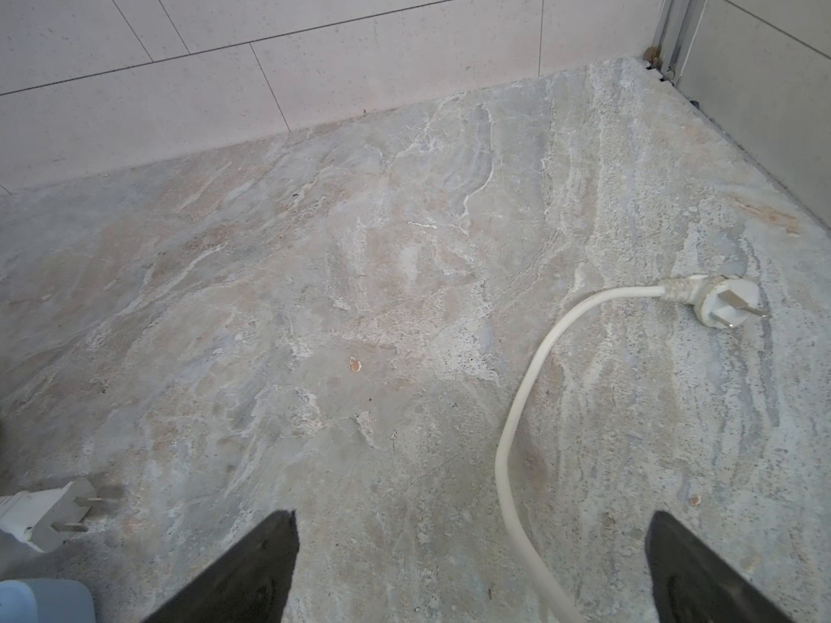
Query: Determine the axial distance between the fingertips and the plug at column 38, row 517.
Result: About 6.3 centimetres
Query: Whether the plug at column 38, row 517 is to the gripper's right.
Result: No
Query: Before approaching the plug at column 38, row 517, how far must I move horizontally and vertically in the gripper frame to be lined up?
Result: Left 21.5 centimetres / down 7.5 centimetres
